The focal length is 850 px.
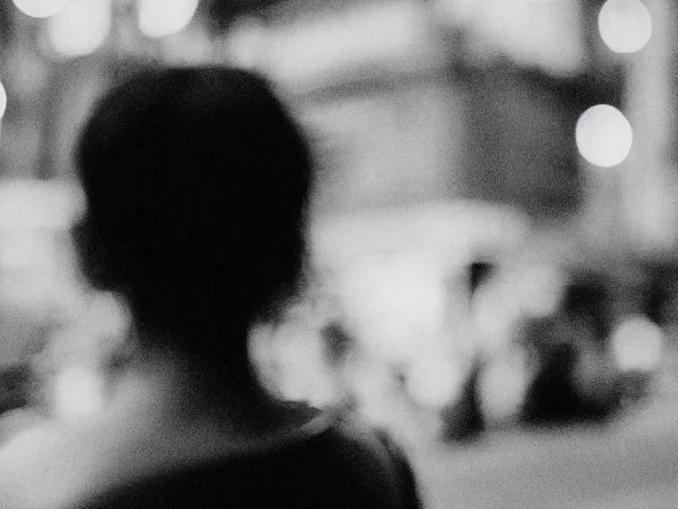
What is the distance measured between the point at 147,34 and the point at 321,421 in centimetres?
848

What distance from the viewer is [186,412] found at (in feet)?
2.91

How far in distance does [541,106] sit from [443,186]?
2.41 metres

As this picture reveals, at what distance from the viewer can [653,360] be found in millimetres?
8950

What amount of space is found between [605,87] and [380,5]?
491 centimetres

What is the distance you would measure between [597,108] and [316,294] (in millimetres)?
13398

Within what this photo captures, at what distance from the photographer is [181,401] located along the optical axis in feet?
2.94

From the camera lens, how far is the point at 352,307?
843cm

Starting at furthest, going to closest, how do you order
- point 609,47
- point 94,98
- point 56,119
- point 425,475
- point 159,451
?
point 609,47 → point 56,119 → point 425,475 → point 94,98 → point 159,451

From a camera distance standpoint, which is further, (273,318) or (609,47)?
(609,47)

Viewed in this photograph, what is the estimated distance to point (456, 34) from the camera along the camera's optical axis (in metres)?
11.2

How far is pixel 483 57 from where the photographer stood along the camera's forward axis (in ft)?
38.3

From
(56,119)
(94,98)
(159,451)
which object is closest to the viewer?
(159,451)

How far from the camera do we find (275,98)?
1.00 meters

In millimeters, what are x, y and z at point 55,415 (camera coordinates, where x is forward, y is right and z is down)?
(878, -293, 166)

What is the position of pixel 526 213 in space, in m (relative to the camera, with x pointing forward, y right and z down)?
(13.12, 2.87, -0.62)

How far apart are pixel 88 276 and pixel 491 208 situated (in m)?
11.1

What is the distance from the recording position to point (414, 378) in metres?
6.67

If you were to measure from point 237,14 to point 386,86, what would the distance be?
7.40 ft

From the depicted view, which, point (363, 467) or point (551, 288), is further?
point (551, 288)

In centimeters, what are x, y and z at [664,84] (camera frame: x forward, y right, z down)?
(1391, 528, -276)

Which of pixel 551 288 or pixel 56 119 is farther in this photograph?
pixel 56 119

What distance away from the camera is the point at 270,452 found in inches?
34.3
